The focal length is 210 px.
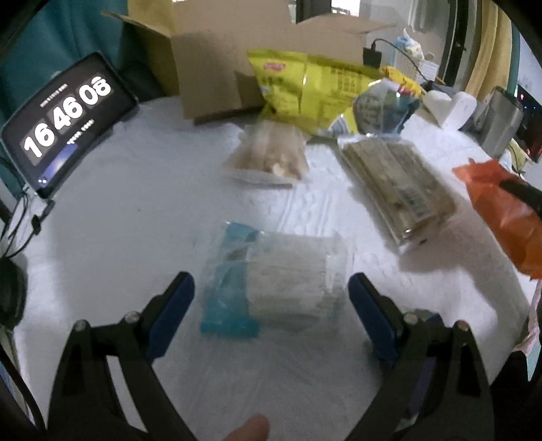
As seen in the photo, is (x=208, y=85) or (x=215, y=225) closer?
(x=215, y=225)

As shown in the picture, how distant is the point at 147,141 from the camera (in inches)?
9.04

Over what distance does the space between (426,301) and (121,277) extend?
0.234 meters

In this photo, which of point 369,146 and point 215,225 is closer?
point 215,225

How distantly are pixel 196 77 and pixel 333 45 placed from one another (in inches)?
7.18

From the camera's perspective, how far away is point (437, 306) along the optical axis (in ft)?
0.361

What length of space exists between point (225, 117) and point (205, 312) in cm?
24.3

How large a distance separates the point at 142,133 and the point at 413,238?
13.65 inches

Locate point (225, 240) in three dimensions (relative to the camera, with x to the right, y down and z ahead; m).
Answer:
(-0.031, 0.015, 0.142)

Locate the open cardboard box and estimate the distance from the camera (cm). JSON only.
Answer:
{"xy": [216, 64], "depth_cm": 17.4}

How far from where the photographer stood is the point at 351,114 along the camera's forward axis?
0.183m

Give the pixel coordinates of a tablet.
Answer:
[64, 122]

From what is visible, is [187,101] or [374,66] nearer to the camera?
[187,101]

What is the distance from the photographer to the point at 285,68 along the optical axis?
0.499 feet

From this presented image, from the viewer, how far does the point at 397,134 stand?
7.80 inches

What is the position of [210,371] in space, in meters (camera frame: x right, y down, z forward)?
(-0.035, 0.090, 0.094)

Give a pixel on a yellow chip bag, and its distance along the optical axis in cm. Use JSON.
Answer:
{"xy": [312, 88], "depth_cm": 15.1}

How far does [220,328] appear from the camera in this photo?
0.340ft

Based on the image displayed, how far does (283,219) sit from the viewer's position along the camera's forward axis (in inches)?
6.23

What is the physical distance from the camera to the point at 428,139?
0.241 m
